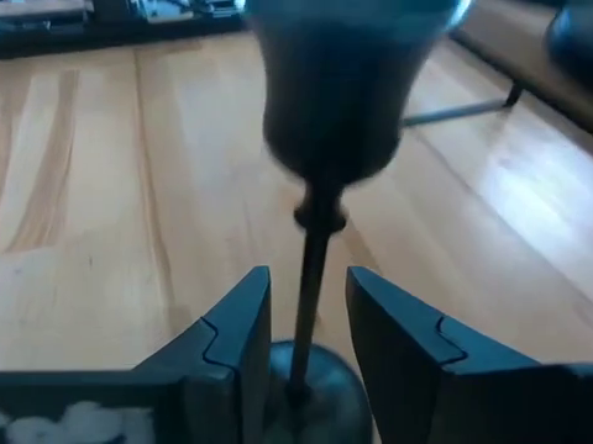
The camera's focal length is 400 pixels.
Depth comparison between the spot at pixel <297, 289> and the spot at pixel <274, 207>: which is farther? the spot at pixel <274, 207>
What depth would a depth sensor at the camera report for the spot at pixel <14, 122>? 0.323 m
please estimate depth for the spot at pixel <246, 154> 0.304 m
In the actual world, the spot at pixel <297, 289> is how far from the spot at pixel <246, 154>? 0.126 m
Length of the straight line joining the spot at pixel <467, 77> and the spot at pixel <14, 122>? 0.418 m
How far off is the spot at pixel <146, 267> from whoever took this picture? 0.228 m
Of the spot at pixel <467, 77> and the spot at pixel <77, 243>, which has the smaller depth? the spot at pixel <77, 243>
